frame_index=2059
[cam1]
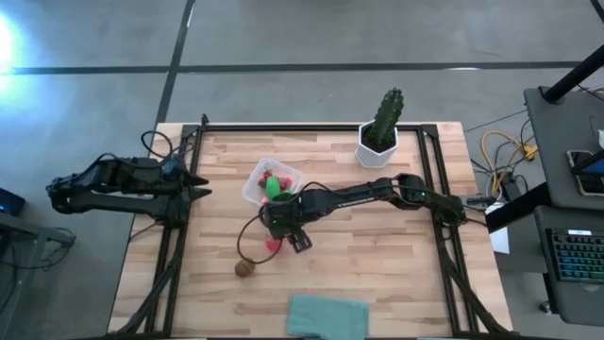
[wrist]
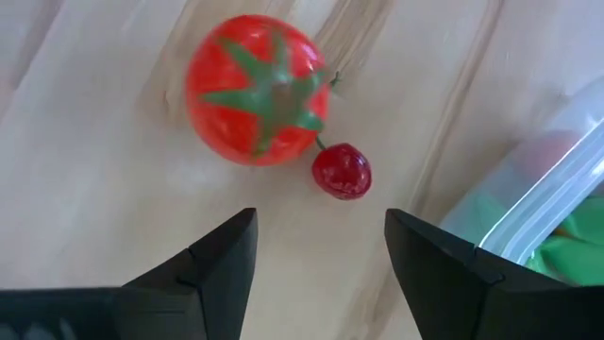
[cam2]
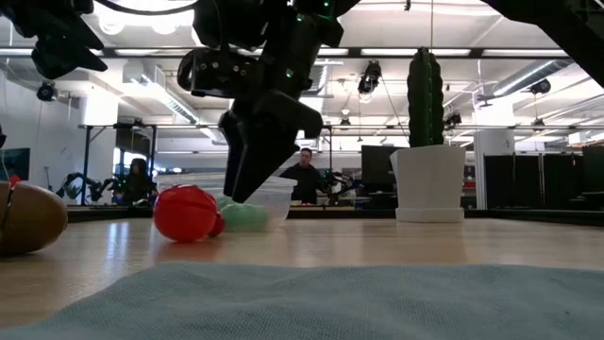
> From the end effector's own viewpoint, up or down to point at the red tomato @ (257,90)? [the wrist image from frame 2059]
up
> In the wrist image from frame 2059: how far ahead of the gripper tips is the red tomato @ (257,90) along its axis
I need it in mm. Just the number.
8
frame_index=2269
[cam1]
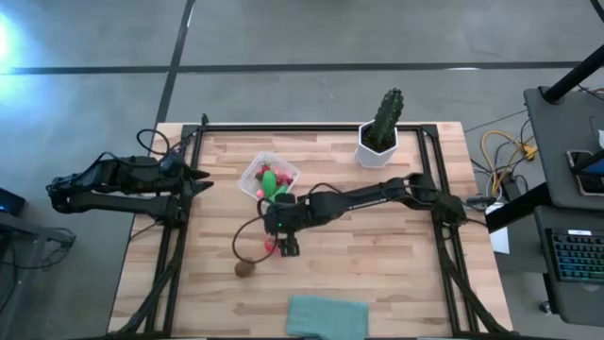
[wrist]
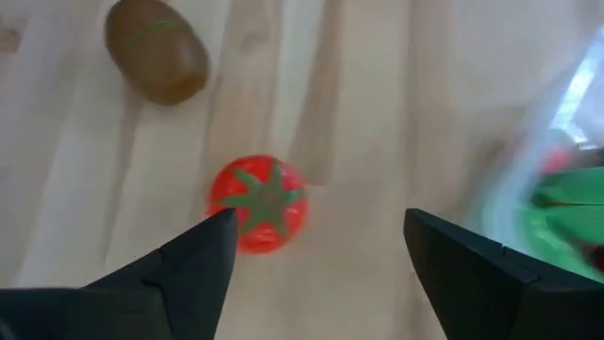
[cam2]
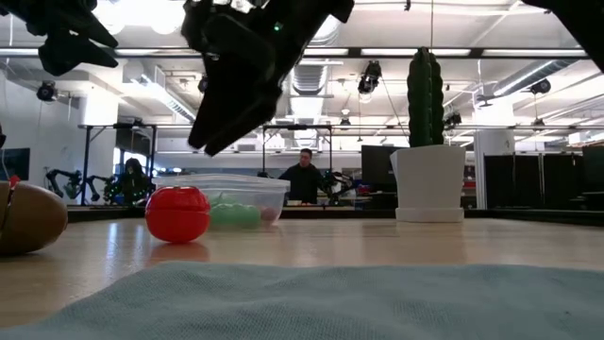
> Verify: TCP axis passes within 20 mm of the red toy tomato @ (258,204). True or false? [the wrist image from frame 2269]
False.
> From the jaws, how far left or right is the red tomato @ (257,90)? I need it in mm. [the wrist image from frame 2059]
left 25
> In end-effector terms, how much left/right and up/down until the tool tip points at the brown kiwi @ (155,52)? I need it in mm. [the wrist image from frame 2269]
left 96 and up 56
